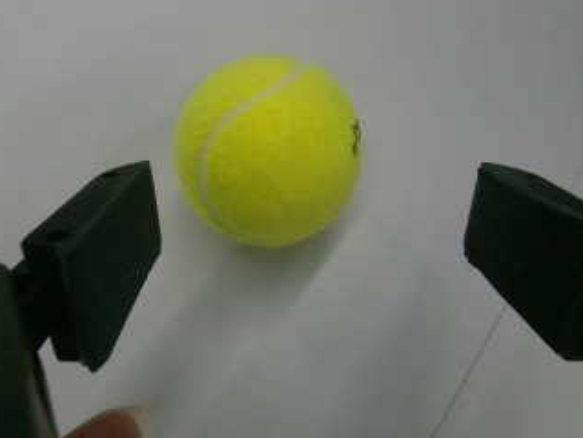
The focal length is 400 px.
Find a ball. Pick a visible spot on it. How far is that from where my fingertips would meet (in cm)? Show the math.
Where the fingertips would meet: at (305, 201), depth ≈ 10.8 cm
Ball: at (268, 152), depth ≈ 11.2 cm
Forward = object depth − fingertip depth = 11.2 − 10.8 = 0.4 cm
Right of the fingertips ≈ -1.0 cm
Down from the fingertips ≈ -1.4 cm
Total distance = √(forward² + right² + down²) = √(0.4² + (-1.0)² + (-1.4)²) = 1.8 cm
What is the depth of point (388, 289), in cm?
16.4
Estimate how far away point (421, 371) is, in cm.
15.4
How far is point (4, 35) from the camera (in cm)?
18.1
